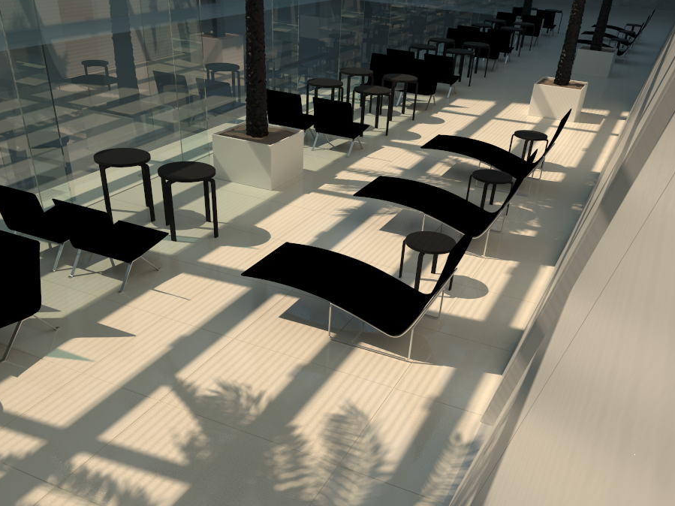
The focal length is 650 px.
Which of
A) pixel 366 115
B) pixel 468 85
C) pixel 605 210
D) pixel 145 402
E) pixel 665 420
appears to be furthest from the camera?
pixel 468 85

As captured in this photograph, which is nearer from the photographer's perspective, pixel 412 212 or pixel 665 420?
pixel 665 420

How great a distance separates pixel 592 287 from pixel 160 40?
9.26m

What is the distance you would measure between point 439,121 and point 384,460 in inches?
417

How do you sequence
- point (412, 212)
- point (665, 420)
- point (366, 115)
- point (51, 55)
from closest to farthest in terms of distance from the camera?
1. point (665, 420)
2. point (51, 55)
3. point (412, 212)
4. point (366, 115)

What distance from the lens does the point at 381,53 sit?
17371 millimetres

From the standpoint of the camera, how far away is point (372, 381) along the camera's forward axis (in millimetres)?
5699

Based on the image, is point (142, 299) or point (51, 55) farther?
point (51, 55)

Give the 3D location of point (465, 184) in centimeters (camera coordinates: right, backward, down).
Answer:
(203, -1078, -105)

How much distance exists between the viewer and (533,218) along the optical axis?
958 cm

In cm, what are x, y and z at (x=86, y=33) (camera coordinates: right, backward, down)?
(-304, -865, -260)

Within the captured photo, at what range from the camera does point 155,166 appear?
33.6 feet

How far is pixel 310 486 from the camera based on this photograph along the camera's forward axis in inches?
175

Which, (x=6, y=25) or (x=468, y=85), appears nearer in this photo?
(x=6, y=25)

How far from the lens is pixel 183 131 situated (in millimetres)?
10600

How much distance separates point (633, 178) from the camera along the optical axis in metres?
4.15

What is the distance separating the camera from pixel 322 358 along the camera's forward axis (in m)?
5.99

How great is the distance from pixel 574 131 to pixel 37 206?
10.9m

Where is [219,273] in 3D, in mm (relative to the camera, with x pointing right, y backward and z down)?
(-1325, -7474, 237)

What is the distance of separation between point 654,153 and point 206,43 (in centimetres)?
971

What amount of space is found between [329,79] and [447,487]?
10.3 metres

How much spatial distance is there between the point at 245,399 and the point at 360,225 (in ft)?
13.4

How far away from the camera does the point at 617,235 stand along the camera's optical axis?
181cm
